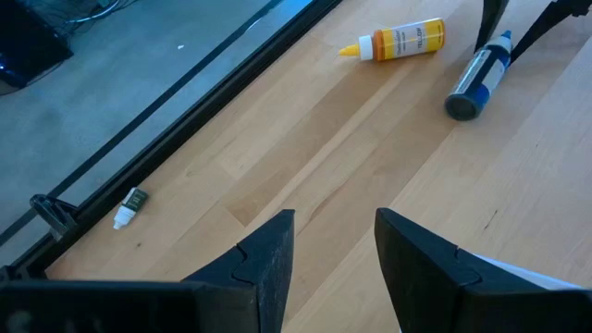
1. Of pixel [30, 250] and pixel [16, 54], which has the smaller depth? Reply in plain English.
Pixel [30, 250] is in front.
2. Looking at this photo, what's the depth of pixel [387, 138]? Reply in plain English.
Depth: 0.32 metres.
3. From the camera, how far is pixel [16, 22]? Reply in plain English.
Somewhere near 2.04 metres.
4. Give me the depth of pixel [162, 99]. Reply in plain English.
Its depth is about 1.80 metres.
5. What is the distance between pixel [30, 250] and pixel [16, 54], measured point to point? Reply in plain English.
2.62 metres
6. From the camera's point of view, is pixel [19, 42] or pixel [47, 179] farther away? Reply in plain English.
Farther: pixel [19, 42]
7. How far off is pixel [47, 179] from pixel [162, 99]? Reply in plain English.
Estimated: 0.77 metres.
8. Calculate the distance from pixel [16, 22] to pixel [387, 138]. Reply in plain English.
Close to 2.83 metres.
